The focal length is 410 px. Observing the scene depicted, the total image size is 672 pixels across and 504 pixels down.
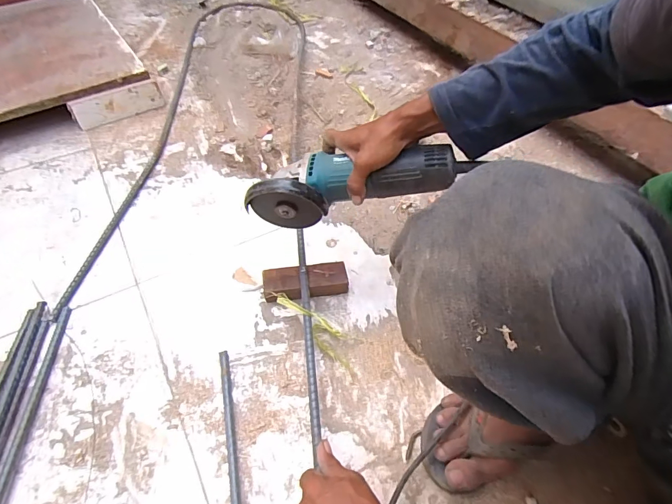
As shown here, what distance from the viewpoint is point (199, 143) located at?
88.1cm

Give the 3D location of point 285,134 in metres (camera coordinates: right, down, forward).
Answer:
(-0.111, -0.259, 0.905)

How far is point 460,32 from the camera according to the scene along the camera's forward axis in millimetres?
1003

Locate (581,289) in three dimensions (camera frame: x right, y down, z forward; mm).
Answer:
(105, 16, 176)

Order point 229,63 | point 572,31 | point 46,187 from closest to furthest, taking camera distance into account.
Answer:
point 572,31 < point 46,187 < point 229,63

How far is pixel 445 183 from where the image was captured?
505mm

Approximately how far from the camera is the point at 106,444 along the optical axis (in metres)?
0.501

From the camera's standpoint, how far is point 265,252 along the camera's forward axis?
26.77 inches

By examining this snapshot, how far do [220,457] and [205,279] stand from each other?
26.8 cm

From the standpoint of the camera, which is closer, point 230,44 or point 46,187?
point 46,187

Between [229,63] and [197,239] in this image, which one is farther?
[229,63]

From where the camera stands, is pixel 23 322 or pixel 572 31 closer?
pixel 572 31

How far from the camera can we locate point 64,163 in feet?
2.753

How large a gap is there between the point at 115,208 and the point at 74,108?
30.3 centimetres

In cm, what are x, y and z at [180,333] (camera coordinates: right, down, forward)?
(-22.7, 11.9, 59.9)

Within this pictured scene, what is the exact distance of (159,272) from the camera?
667 mm

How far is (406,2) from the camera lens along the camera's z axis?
1.131 meters

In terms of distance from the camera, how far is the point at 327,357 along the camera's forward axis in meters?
0.578

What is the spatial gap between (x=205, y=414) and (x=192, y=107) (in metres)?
0.730

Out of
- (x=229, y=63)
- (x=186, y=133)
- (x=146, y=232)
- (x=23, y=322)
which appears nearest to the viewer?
(x=23, y=322)

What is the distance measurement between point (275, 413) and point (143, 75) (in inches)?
31.90

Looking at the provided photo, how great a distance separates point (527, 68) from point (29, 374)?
0.708 metres

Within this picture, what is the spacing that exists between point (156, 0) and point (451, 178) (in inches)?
54.50
